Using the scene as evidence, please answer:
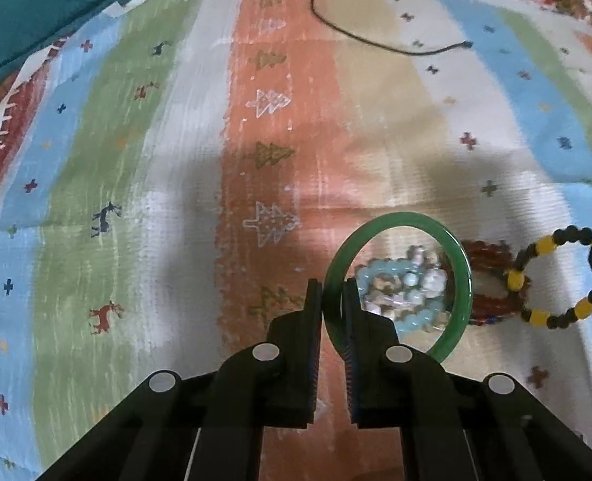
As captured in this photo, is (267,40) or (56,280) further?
(267,40)

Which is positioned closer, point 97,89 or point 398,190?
point 398,190

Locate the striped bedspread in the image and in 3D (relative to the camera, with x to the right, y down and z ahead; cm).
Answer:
[270, 81], at (-2.8, -16.0, 30.9)

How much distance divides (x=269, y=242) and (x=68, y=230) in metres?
0.186

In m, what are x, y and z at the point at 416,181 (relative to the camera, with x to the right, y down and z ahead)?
(0.100, -0.048, 0.261)

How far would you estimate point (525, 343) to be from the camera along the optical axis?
0.205m

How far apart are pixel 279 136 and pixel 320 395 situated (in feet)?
0.690

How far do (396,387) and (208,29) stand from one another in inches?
16.91

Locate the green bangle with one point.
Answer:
(455, 264)

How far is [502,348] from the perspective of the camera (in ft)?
0.678

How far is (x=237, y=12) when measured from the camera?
0.362 metres

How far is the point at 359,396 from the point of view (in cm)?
6.9

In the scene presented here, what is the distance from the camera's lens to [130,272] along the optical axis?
0.233m

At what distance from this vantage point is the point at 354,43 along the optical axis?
33.4cm

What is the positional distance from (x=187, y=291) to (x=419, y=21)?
43.5 centimetres

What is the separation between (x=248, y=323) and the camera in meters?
0.218

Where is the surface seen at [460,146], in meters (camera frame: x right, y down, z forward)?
(0.153, -0.087, 0.274)

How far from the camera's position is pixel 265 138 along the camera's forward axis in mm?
280

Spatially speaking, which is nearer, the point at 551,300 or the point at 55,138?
the point at 551,300
